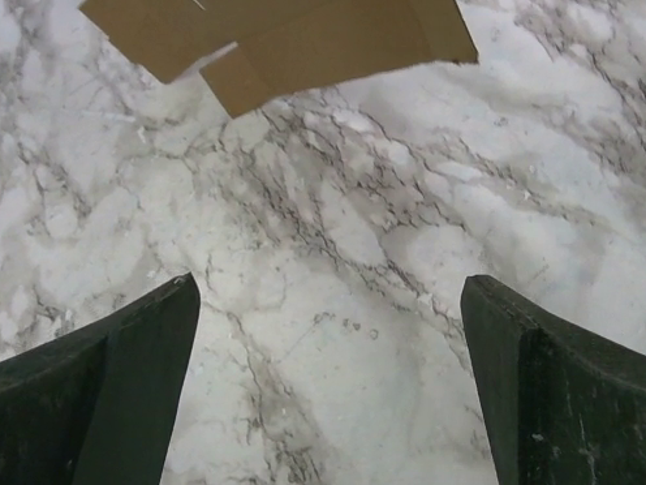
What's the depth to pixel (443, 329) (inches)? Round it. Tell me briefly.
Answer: From the viewpoint of this photo, pixel (443, 329) is 12 in away.
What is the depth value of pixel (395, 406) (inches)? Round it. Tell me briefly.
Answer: Pixel (395, 406) is at a depth of 11 in.
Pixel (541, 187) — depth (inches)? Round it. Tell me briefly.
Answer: From the viewpoint of this photo, pixel (541, 187) is 12 in away.
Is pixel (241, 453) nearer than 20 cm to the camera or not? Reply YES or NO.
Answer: NO.
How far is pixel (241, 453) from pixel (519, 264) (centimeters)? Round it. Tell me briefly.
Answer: Measured point to point, pixel (241, 453) and pixel (519, 264) are 20 cm apart.
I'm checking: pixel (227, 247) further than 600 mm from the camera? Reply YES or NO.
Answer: NO.
